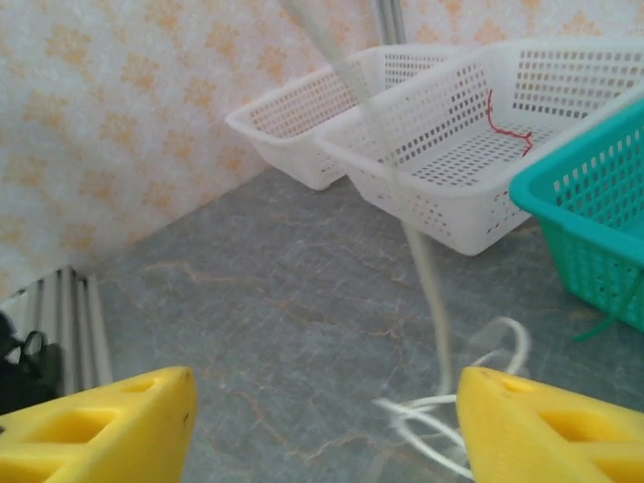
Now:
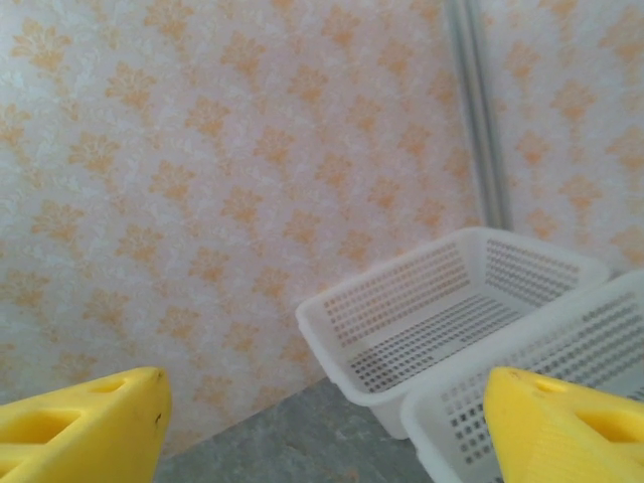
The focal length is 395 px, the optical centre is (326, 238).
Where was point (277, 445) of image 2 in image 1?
[222, 216]
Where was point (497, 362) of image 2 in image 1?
[384, 109]
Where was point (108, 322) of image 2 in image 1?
[50, 125]
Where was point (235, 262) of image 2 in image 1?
[165, 70]
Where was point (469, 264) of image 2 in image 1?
[371, 81]
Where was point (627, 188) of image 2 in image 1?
out of view
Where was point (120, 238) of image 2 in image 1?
[47, 38]
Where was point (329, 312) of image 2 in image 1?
[255, 121]
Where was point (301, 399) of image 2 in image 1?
[238, 191]
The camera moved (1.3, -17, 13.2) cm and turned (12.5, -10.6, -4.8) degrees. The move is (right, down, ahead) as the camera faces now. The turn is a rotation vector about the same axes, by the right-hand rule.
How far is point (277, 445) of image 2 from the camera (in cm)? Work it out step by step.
In image 1: (222, 216)
Lens distortion: small
Without the rotation = (222, 216) rotated by (-12.5, 10.6, 4.8) degrees = (295, 297)
Disparity in y = 297 − 445 = -148 px
Pixels from centre = 297 − 238 = 59 px
Depth = (focal length × move down − pixels from centre × move ahead) / disparity = (395 × (-17) − 59 × 13.2) / (-148) = (-6715 − 778.8) / (-148) = -7493.8 / (-148) = 50.6 cm
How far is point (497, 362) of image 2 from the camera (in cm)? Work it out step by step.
In image 1: (384, 109)
Lens distortion: small
Without the rotation = (384, 109) rotated by (-12.5, 10.6, 4.8) degrees = (465, 204)
Disparity in y = 204 − 362 = -158 px
Pixels from centre = 204 − 238 = -34 px
Depth = (focal length × move down − pixels from centre × move ahead) / disparity = (395 × (-17) − (-34) × 13.2) / (-158) = (-6715 − (-448.8)) / (-158) = -6266.2 / (-158) = 39.7 cm
